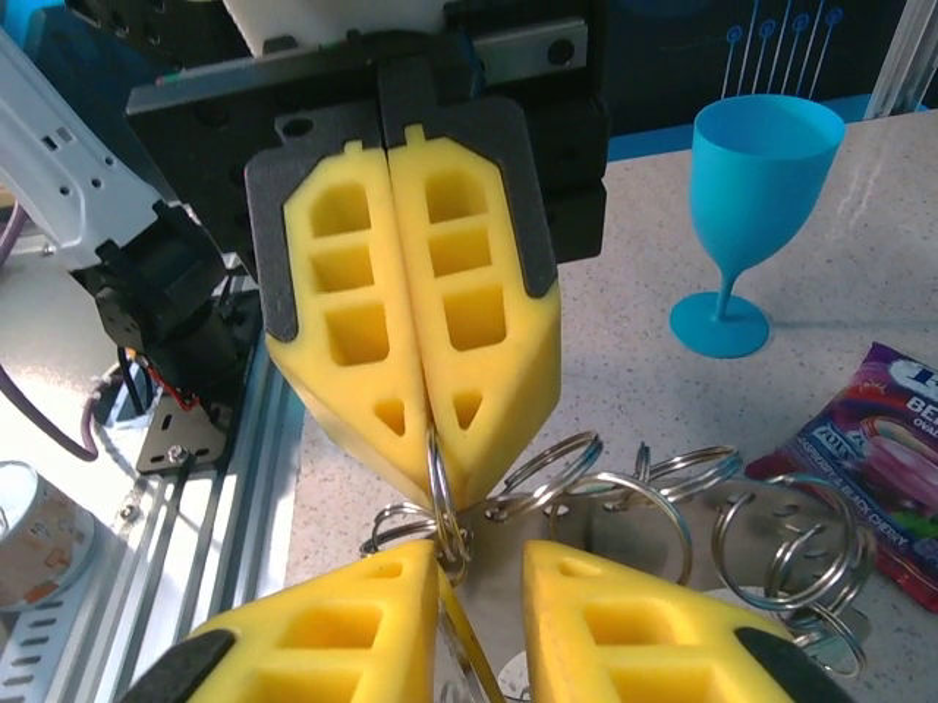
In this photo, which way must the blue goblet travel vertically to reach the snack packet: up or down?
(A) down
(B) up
A
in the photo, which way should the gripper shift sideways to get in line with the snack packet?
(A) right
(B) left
A
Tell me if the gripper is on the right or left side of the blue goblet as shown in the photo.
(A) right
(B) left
B
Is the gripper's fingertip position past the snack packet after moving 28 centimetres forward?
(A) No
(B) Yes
B
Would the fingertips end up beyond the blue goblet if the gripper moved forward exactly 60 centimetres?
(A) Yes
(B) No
A
